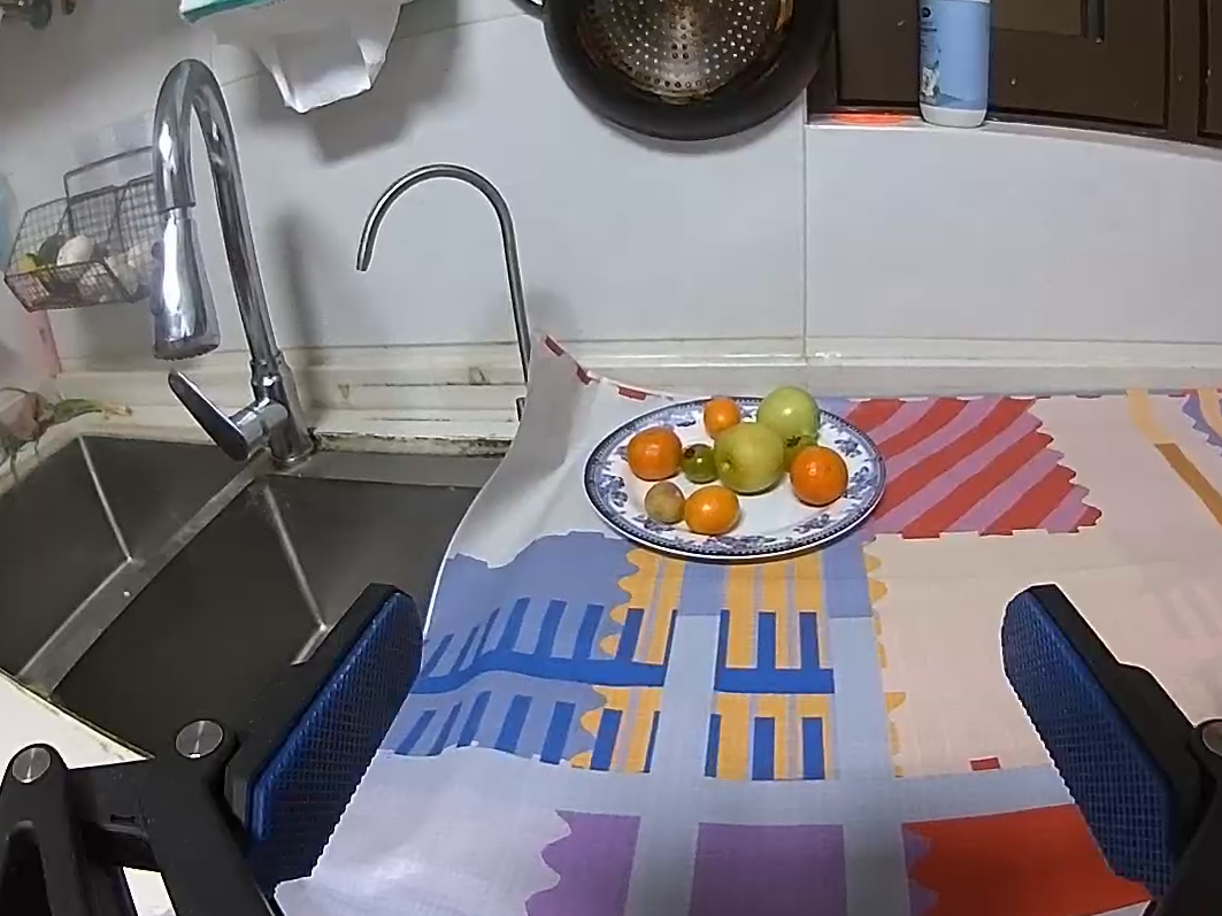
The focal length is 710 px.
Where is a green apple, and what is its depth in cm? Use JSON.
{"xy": [748, 456], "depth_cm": 48.3}
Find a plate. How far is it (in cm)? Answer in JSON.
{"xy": [774, 523], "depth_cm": 46.7}
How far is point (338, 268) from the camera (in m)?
0.622
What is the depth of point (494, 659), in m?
0.358
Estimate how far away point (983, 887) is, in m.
0.219
